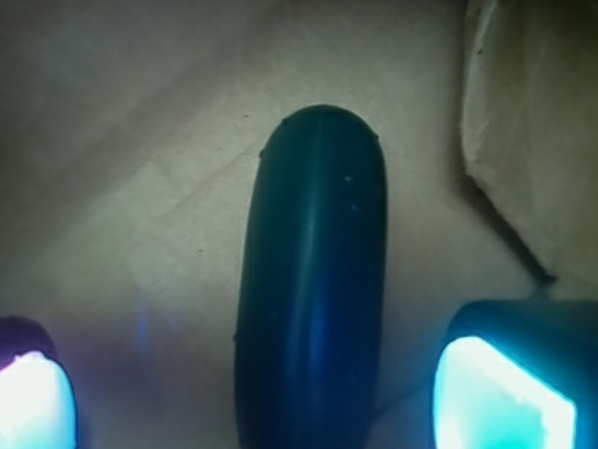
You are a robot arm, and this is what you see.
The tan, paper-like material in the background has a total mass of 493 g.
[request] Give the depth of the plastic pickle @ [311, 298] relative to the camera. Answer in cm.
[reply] Approximately 8.3 cm
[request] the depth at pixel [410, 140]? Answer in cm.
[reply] Approximately 10.3 cm
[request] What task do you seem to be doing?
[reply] Reaching to grasp a long dark green object
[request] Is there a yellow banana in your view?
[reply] No, there is no yellow banana in view.
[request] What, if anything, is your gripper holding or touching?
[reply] Nothing, as far as can be seen
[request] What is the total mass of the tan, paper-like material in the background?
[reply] 493 g
